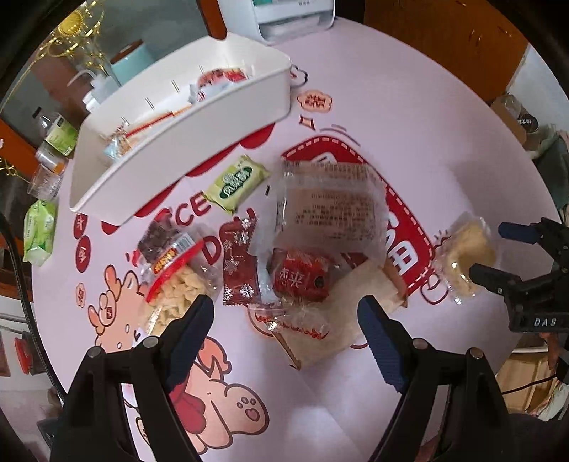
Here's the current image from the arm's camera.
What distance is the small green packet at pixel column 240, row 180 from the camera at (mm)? 222 mm
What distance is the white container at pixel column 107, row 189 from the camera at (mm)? 182 mm
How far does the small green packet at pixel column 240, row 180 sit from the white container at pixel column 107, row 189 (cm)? 16 cm
